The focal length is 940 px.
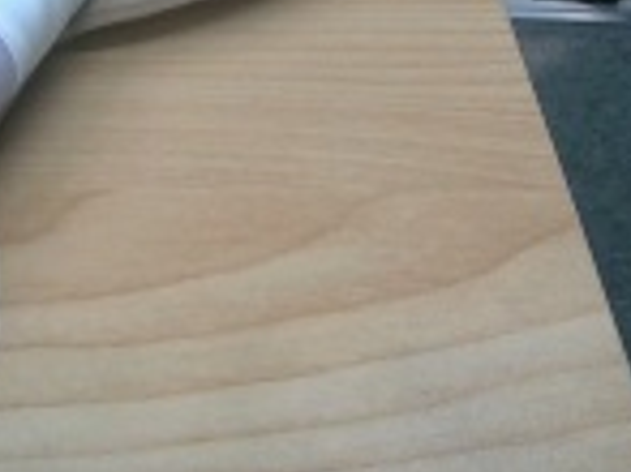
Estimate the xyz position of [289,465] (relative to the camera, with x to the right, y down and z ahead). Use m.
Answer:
(-0.004, 0.033, 0.141)

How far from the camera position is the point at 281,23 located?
0.218 m

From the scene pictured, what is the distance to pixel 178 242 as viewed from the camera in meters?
0.169

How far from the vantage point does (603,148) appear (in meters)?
1.122

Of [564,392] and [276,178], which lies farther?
[276,178]

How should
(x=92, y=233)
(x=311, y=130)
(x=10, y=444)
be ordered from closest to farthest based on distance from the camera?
(x=10, y=444), (x=92, y=233), (x=311, y=130)

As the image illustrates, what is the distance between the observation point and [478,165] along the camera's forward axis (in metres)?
0.187

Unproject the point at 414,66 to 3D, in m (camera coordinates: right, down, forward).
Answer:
(0.022, -0.038, 0.208)

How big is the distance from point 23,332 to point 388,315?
0.199 ft

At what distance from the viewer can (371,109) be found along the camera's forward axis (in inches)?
7.77

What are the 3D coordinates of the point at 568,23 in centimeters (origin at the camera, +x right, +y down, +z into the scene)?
(35.0, -29.6, 129.1)

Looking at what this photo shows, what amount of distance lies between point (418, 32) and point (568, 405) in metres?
0.101

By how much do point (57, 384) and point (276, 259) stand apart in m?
0.043

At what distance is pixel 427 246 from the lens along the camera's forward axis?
6.76 inches

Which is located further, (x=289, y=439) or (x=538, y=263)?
(x=538, y=263)

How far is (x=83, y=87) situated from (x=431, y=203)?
79mm

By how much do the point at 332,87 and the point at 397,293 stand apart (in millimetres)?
57

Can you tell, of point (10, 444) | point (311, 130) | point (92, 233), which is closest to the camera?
point (10, 444)

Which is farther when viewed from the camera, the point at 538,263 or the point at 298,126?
the point at 298,126

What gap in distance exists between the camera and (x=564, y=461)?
14.4 cm

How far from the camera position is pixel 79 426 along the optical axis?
0.143 m

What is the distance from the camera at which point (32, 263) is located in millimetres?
164

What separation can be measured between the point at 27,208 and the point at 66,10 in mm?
42
